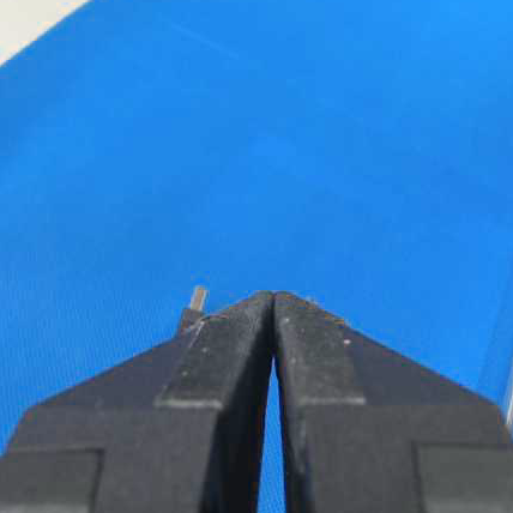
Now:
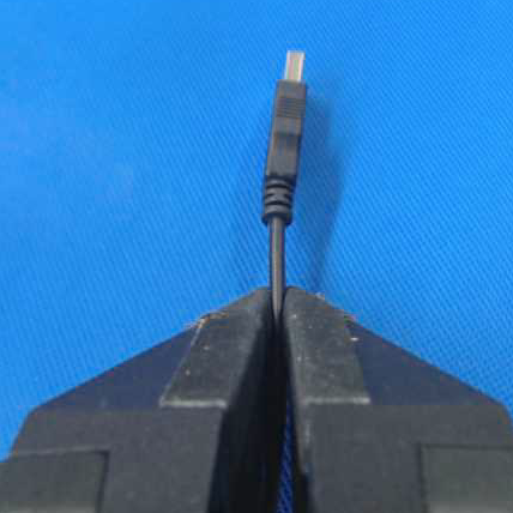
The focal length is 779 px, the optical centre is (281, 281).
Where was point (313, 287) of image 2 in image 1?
hidden
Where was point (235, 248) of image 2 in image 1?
hidden
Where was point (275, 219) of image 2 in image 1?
hidden
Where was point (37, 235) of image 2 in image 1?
out of view
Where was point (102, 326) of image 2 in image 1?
hidden
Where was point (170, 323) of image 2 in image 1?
hidden
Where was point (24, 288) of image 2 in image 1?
out of view
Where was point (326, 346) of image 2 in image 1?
on the gripper
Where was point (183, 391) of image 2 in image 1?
on the gripper
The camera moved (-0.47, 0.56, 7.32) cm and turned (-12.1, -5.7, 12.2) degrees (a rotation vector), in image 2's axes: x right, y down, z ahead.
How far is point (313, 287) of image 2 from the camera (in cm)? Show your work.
In image 1: hidden, so can't triangulate
Depth ≈ 17.3 cm
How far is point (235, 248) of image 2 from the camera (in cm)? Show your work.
In image 1: hidden, so can't triangulate
Depth ≈ 17.9 cm
